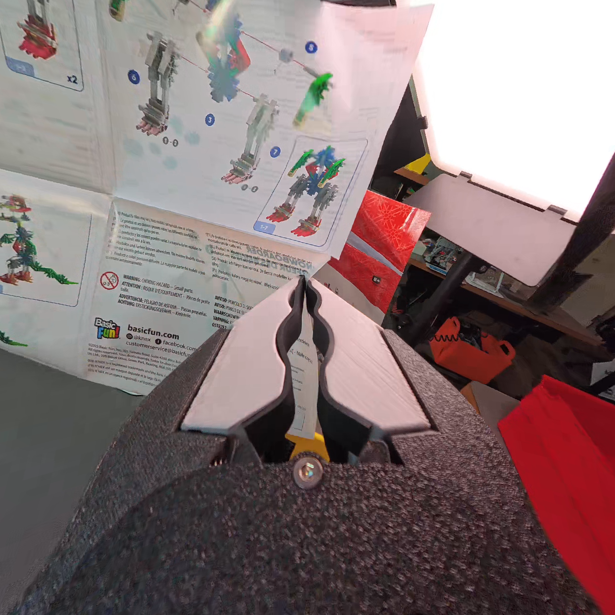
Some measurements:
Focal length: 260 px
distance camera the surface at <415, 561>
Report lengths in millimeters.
approx. 41mm

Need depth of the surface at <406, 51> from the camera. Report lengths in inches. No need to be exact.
approx. 7in

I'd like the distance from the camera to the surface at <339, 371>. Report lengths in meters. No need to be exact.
approx. 0.08m

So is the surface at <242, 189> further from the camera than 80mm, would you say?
yes

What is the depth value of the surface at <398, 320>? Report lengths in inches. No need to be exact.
approx. 86in

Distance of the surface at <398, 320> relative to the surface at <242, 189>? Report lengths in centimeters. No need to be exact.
approx. 218cm

